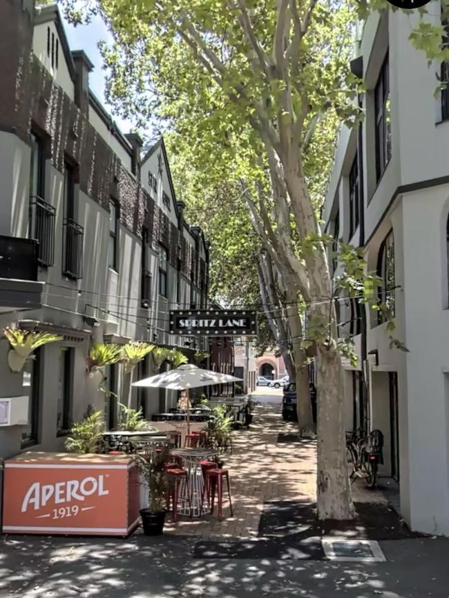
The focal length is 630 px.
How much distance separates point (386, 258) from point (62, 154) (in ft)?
21.7

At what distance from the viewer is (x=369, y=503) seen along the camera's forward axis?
33.8 feet

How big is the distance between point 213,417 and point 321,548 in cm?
895

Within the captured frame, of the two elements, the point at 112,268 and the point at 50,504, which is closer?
the point at 50,504

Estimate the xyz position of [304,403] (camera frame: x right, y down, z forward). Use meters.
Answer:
(2.62, 3.43, 20.78)

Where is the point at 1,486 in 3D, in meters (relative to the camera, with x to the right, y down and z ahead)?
(-2.90, 2.44, 8.22)

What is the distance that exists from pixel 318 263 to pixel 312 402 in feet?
61.0

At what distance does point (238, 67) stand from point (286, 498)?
24.5 feet

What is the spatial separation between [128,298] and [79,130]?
181 inches

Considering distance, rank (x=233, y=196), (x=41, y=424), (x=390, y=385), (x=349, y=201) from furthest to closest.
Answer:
(x=233, y=196)
(x=349, y=201)
(x=390, y=385)
(x=41, y=424)

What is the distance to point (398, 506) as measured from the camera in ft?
33.1

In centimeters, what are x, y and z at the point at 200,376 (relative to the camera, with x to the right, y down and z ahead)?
(-51, 166, 1355)

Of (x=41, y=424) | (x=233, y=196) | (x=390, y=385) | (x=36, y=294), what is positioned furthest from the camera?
(x=233, y=196)

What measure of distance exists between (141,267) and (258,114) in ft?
27.3

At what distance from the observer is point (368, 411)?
14109 millimetres

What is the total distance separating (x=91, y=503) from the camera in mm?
8148

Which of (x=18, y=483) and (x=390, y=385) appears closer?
(x=18, y=483)

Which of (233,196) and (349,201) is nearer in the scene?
(349,201)

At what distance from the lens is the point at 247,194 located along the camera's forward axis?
1888 centimetres

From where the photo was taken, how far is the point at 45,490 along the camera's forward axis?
817cm

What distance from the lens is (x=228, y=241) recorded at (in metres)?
25.2

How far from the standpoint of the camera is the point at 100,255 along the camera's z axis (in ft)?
42.4

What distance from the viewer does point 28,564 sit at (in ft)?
22.6
